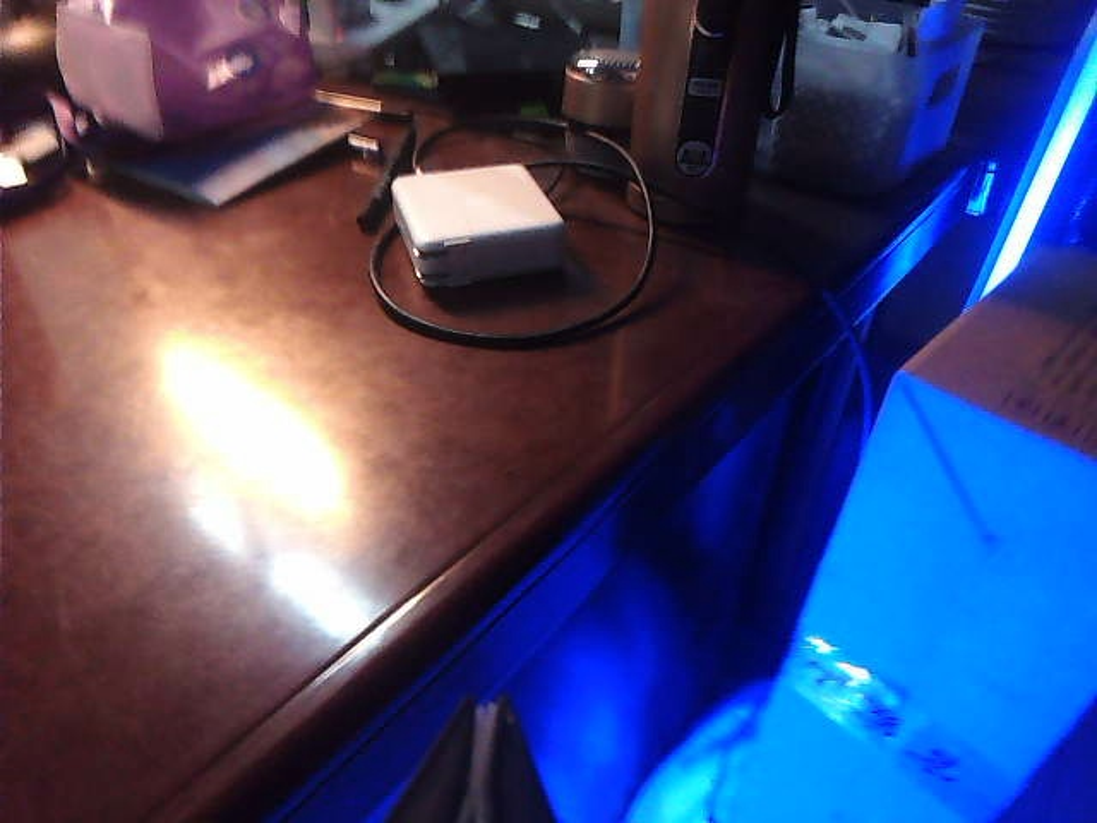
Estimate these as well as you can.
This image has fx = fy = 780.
Is the pixel column number of the cardboard box at (938, 672) lower than that of the image's centre column?
Answer:
no
Should the camera pan right to bring the cardboard box at (938, 672) to the centre of the shot?
Answer:
yes
